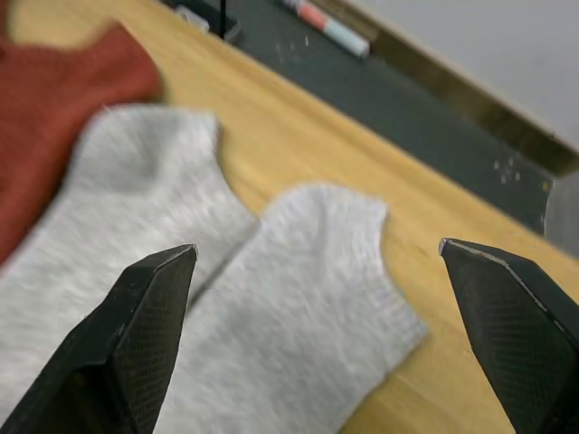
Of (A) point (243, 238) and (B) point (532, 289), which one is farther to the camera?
(A) point (243, 238)

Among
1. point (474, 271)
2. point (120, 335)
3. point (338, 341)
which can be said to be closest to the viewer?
point (120, 335)

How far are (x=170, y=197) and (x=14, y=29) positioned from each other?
0.474 feet

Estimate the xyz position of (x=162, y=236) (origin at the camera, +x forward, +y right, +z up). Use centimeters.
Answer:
(17.6, -6.3, -1.0)

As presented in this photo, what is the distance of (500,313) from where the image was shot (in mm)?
76

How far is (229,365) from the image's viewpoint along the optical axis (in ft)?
0.526

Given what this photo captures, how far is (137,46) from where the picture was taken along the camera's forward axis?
20.9 centimetres

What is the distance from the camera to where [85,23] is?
0.216 m

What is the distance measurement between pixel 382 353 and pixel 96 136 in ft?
0.612

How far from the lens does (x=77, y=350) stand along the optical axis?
0.058 meters

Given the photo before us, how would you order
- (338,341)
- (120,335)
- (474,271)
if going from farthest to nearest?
(338,341) > (474,271) > (120,335)

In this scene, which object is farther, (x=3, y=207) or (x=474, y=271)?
(x=3, y=207)

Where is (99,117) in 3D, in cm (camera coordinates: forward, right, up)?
(19.4, -10.5, 5.4)

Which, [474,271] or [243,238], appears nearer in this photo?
[474,271]

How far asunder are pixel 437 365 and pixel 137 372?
15.3cm

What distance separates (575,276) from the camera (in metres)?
0.198

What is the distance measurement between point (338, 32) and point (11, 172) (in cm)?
108.9

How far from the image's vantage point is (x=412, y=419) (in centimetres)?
16.3

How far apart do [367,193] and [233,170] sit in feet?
0.248

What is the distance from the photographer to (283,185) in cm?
19.5

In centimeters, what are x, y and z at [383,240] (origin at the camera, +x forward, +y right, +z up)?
(19.0, 5.0, -1.3)

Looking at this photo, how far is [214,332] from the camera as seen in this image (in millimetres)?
164

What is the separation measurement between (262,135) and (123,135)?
77 mm
